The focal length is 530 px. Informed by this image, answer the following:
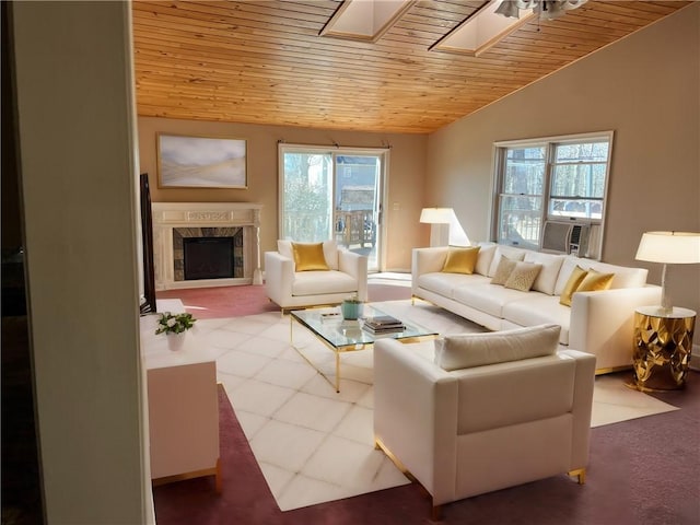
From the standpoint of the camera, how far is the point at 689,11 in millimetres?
4367

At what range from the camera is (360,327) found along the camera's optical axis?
160 inches

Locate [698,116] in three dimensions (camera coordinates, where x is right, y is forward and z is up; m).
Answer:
(2.87, 4.32, 1.20)

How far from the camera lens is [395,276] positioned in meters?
8.05

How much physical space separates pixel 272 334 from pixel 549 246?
3350mm

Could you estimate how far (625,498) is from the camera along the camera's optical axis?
2.47m

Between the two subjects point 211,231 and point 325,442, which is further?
point 211,231

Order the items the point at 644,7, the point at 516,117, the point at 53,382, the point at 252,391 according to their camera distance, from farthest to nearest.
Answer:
the point at 516,117 > the point at 644,7 > the point at 252,391 > the point at 53,382

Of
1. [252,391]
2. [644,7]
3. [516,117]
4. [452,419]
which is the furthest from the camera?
[516,117]

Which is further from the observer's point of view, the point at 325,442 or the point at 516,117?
the point at 516,117

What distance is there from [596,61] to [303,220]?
4.31 meters

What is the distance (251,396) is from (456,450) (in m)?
1.74

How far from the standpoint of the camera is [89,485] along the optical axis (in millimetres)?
1071

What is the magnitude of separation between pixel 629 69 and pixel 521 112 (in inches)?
58.5

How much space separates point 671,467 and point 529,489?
0.85 meters

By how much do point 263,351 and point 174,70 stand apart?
290 cm

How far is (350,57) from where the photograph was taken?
16.9 feet

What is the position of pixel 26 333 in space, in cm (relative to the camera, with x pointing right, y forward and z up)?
(-62, 101, -14)

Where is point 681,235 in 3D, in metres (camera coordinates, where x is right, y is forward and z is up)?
(2.36, 3.73, 0.19)

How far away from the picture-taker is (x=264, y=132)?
7.28 meters

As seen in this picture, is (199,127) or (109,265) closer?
(109,265)

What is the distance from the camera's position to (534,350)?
245 centimetres

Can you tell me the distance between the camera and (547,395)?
7.83ft
